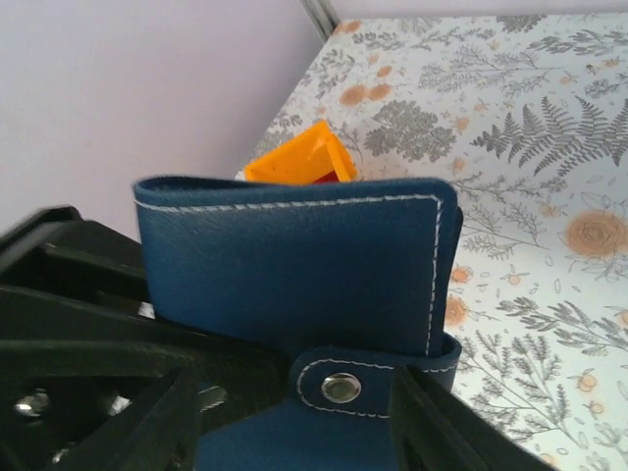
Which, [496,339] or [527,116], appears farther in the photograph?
[527,116]

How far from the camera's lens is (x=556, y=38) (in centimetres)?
49.9

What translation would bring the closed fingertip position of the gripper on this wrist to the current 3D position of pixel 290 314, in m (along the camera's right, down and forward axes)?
(-0.002, -0.016, 0.006)

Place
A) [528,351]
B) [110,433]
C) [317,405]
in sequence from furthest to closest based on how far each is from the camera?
[528,351]
[317,405]
[110,433]

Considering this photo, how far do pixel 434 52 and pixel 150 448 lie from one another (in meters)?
0.617

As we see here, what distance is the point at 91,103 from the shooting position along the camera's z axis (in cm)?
51.2

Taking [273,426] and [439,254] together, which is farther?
[273,426]

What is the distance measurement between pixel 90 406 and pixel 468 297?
1.185 feet

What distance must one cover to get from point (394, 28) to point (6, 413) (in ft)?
2.232

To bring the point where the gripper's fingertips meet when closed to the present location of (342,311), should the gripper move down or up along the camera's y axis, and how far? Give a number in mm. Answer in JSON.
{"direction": "up", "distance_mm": 17}

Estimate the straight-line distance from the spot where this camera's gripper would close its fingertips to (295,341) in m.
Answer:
0.013

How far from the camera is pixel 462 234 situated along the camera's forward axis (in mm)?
443

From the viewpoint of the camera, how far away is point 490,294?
402 mm

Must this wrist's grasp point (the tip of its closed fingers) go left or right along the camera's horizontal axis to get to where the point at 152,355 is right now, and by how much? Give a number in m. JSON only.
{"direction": "left", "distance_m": 0.035}

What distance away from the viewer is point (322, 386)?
104mm

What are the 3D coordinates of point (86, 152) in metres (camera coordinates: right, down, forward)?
(-0.293, -0.107, 0.526)

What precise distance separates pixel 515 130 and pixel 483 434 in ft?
1.549

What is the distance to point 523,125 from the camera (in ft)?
1.535

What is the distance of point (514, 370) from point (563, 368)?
36 millimetres

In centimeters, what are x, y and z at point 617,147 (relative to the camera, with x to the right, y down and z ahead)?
(28.6, -8.3, 41.0)

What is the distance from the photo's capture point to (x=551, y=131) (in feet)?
1.471

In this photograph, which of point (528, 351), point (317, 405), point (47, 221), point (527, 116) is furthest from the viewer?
point (527, 116)

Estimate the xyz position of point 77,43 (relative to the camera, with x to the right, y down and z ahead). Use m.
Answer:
(-0.279, -0.226, 0.479)

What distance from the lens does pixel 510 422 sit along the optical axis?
13.72 inches

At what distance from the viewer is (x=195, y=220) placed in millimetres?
89

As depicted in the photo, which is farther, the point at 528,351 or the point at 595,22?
the point at 595,22
